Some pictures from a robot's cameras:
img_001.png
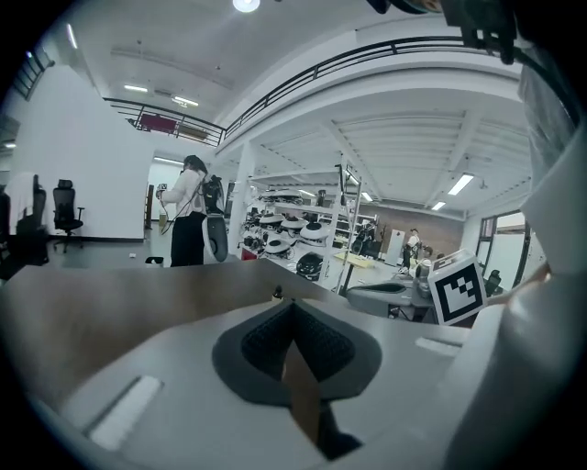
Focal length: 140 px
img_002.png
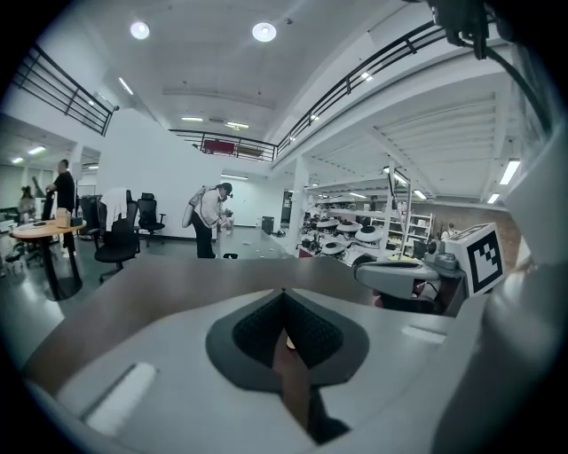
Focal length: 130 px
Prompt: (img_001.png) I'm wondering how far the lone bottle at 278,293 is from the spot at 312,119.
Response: Measured in 3D, the distance from the spot at 312,119 to the lone bottle at 278,293 is 209.8cm.

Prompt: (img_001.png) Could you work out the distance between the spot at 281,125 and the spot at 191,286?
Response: Going straight from the spot at 281,125 to the spot at 191,286 covers 230.7cm.

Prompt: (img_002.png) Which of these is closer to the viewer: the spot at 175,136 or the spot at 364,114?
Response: In the depth comparison of the spot at 175,136 and the spot at 364,114, the closer one is the spot at 364,114.

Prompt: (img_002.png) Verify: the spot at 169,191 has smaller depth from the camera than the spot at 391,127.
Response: nope

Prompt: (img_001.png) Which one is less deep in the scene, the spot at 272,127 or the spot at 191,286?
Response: Comparing the spot at 272,127 with the spot at 191,286, the nearer to the camera is the spot at 191,286.

